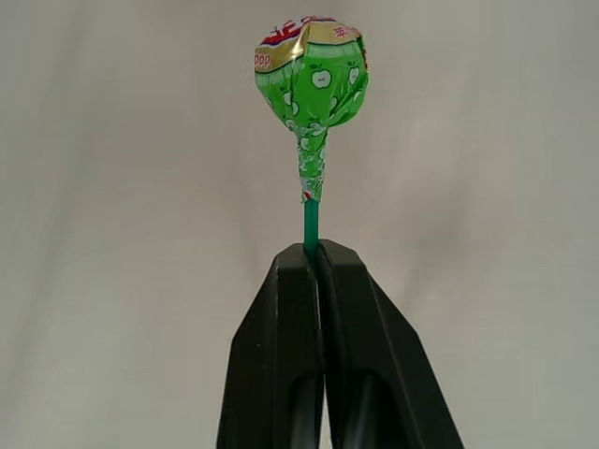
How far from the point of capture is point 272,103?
90 mm

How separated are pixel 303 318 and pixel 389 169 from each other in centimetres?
8.7

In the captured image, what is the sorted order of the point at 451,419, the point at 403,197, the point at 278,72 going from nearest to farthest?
1. the point at 451,419
2. the point at 278,72
3. the point at 403,197

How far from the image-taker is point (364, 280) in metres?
0.074

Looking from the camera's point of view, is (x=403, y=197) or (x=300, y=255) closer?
(x=300, y=255)

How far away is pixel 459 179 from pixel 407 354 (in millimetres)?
97

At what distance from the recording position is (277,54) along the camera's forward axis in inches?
3.32

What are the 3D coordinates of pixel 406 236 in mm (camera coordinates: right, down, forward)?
(42, 4, 136)

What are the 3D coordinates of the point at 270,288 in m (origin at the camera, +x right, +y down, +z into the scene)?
(-0.005, 0.013, 0.073)

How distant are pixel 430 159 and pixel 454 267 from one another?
41 mm

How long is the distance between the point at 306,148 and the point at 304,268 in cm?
3.3

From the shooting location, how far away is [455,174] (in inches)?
5.51

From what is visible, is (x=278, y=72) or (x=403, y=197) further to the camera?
(x=403, y=197)

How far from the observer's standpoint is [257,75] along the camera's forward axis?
0.090 metres

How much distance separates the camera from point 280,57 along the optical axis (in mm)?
84

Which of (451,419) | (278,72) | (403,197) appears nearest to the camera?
(451,419)

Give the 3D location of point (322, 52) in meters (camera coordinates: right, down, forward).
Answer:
(0.006, -0.038, 0.082)

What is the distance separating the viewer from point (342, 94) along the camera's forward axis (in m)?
0.087

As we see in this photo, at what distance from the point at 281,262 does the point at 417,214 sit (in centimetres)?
7.6

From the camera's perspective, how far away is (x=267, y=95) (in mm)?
90

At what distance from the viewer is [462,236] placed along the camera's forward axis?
0.138 metres

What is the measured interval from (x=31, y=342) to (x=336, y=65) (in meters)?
0.153

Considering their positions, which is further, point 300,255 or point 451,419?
point 300,255
